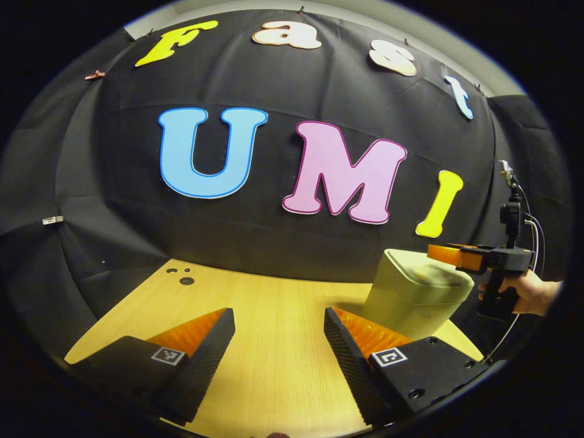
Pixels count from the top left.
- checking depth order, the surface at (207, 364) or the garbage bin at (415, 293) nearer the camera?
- The surface at (207, 364).
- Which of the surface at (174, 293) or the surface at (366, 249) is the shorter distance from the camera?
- The surface at (174, 293).
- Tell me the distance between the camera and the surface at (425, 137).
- 49.6 centimeters.
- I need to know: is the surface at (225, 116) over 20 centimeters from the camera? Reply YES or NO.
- YES.
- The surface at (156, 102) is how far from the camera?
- 37.9 centimeters.
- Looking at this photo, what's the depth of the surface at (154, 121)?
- 40.2 centimeters.
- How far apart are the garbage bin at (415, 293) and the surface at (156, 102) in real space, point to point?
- 84.6 centimeters.
